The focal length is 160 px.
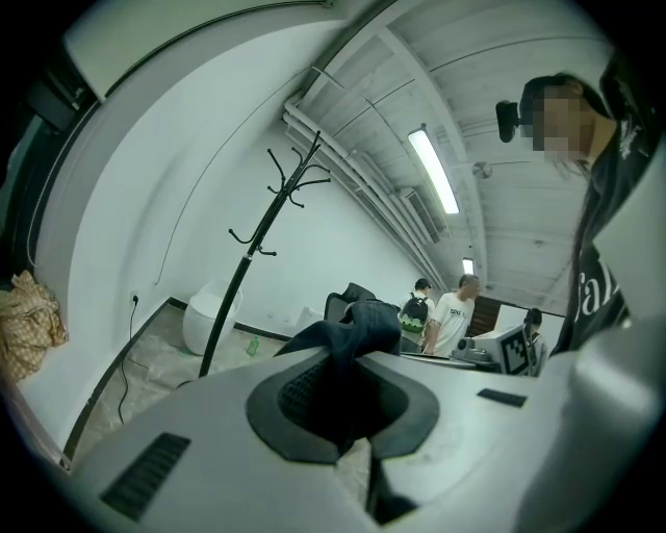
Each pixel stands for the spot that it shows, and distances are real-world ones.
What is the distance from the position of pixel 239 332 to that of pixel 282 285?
0.87m

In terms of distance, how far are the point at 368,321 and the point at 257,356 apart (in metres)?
2.00

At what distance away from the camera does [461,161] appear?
1.17 m

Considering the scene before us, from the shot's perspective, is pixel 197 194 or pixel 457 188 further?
pixel 457 188

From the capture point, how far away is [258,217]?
173.1 cm

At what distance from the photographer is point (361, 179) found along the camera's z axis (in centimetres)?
204.7

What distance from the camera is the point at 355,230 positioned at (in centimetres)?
254.4

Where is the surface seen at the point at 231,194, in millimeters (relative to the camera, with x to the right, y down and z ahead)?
(-1190, -840, 1514)

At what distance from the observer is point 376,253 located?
9.509 ft

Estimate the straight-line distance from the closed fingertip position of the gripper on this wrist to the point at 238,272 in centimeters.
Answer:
78.1

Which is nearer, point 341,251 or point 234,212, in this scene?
point 234,212

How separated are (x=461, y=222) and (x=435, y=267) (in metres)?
1.74

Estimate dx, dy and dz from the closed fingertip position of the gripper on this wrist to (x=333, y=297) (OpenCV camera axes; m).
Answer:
(-0.023, 0.195, 1.170)

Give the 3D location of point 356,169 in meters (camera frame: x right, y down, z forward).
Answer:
(0.273, -1.275, 1.834)

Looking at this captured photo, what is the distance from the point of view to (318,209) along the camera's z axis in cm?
213.6

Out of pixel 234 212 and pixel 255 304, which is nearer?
pixel 234 212

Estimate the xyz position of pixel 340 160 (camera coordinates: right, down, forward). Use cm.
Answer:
(7.2, -140.9, 184.2)

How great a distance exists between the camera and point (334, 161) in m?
1.86

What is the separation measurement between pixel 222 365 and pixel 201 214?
151.7cm

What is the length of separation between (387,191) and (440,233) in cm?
143.2

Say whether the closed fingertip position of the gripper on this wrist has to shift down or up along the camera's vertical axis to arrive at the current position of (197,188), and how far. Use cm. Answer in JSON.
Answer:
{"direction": "up", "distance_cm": 65.6}

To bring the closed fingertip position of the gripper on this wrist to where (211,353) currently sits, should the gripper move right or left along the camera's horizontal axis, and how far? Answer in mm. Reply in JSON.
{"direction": "left", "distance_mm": 691}

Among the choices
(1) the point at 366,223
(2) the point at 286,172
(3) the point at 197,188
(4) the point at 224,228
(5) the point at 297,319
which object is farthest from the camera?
(1) the point at 366,223

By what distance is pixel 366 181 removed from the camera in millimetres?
1968

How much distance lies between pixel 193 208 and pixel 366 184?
2.10 m

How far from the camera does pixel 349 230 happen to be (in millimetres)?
2480

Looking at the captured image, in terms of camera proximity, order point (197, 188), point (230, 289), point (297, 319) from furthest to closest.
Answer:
point (297, 319), point (197, 188), point (230, 289)
